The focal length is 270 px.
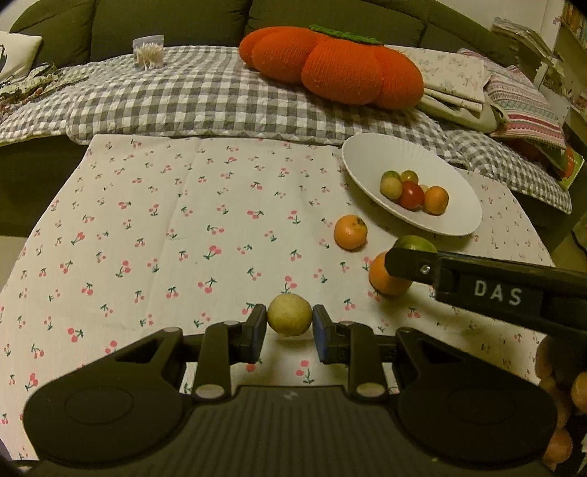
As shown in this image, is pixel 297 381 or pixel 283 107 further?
pixel 283 107

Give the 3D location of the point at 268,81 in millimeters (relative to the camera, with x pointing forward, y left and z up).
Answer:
(401, 36, 278)

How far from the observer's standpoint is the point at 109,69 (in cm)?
49.7

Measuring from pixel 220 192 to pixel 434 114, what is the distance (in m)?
0.569

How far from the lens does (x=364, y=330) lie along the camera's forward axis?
10.0 centimetres

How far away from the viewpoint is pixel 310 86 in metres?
0.363

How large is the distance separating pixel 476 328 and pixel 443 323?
4.7 cm

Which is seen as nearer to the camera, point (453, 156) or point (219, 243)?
point (219, 243)

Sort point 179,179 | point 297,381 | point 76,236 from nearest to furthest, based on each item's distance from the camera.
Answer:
1. point 297,381
2. point 76,236
3. point 179,179

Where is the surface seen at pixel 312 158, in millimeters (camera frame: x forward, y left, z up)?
(372, -32, 125)

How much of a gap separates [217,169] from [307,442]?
13.06 inches

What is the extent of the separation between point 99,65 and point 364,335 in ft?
3.049

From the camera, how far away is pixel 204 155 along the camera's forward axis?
1.134ft

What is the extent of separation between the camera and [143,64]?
0.422 meters

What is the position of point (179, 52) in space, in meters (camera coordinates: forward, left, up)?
(0.559, 0.301, 0.525)

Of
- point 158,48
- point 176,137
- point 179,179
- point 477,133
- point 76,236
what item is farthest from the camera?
point 477,133

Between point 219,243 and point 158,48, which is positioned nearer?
point 219,243

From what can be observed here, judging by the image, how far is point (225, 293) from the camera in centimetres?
22.3

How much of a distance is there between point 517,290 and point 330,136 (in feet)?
1.198

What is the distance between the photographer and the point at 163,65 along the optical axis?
17.72 inches

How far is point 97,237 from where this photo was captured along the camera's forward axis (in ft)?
0.757

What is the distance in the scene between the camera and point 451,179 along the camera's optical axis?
360 mm

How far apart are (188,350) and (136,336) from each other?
0.410 feet
